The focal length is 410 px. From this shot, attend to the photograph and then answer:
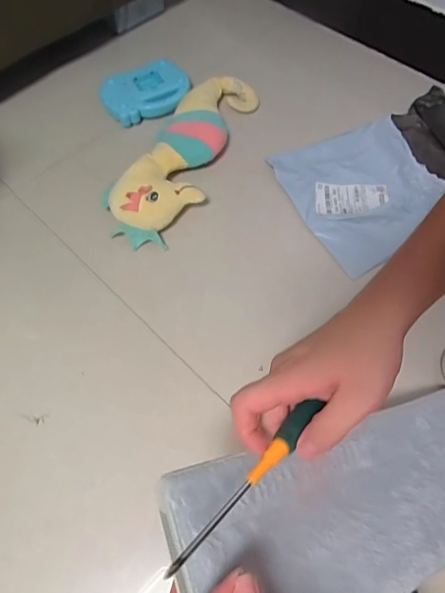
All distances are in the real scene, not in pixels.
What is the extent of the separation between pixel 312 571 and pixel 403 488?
0.142 meters

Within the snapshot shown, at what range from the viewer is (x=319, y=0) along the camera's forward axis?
1076 mm

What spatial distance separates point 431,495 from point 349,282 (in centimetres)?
31.8

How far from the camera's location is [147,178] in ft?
2.344

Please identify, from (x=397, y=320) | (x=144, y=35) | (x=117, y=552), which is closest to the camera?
(x=397, y=320)

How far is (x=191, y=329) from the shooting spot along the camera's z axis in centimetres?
62.3

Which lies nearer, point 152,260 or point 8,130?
point 152,260

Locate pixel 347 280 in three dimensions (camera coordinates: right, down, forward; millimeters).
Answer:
(196, -26, 645)

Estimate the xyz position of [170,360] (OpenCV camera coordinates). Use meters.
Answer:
(-0.076, 0.094, 0.599)

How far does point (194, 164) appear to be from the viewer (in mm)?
754

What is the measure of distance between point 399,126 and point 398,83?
319 mm

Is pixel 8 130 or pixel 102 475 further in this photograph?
pixel 8 130

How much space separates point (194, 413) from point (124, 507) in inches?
5.52

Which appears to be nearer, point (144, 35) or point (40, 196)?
point (40, 196)

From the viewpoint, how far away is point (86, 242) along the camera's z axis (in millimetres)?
712

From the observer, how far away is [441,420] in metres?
0.489

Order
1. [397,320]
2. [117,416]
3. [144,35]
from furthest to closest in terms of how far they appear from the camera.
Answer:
[144,35], [117,416], [397,320]

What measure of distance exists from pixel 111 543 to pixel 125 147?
70.0cm

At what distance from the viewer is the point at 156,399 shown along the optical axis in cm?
56.9

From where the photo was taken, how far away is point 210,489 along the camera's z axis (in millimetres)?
323

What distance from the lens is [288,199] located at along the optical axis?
740 millimetres

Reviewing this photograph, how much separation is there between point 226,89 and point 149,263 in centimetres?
43.7

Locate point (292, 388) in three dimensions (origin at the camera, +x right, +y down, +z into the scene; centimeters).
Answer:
(4.8, 6.3, 28.2)
